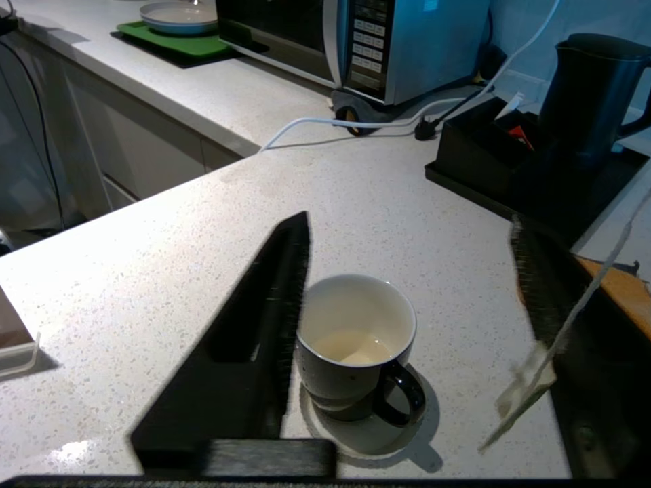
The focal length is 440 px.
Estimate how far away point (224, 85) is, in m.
0.894
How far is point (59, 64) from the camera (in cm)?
118.8
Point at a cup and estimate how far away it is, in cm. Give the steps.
Position in the image: (357, 324)
Opposite edges: (348, 274), (365, 417)
Span in pixels = √((365 - 348)² + (417 - 274)²) = 144 px
True span ≈ 11.3 cm
Distance from the camera = focal length · true span / span in pixels = 440 · 11.3 / 144 = 34.5 cm
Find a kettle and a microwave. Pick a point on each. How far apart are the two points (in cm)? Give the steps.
Kettle: at (604, 62), depth ≈ 64.1 cm
Microwave: at (384, 49), depth ≈ 74.0 cm
Difference in the image plane ≈ 32.6 cm
Depth difference = 74.0 - 64.1 = 9.9 cm
Distance = √(difference in the image plane² + depth difference²) = √(32.6² + 9.9²) = 34.1 cm
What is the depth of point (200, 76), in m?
0.924
